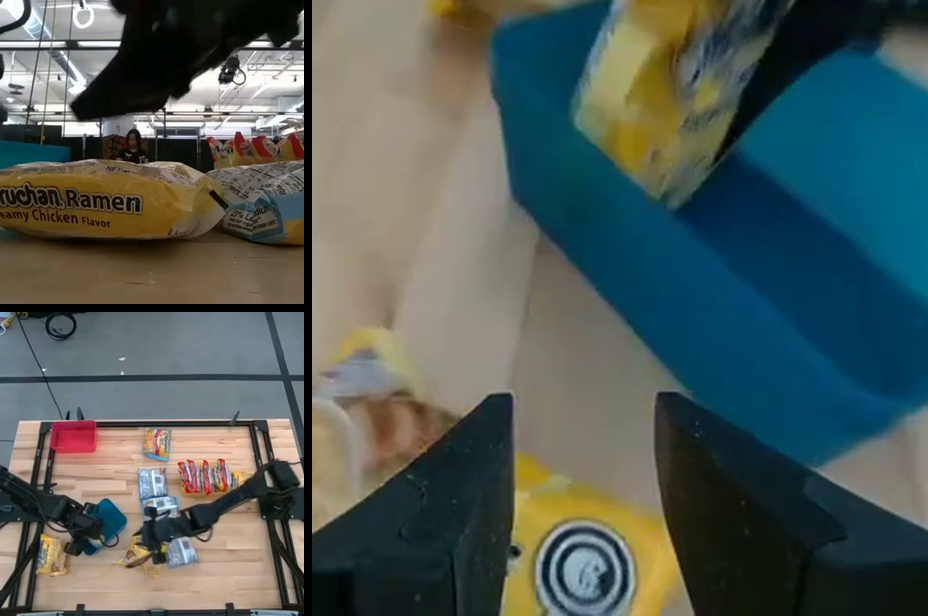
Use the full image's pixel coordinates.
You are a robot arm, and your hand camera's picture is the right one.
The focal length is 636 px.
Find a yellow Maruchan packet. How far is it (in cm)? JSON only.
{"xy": [677, 60], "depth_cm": 18.7}
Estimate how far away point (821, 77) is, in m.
0.257
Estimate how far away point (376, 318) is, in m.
0.229
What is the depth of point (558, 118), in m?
0.199
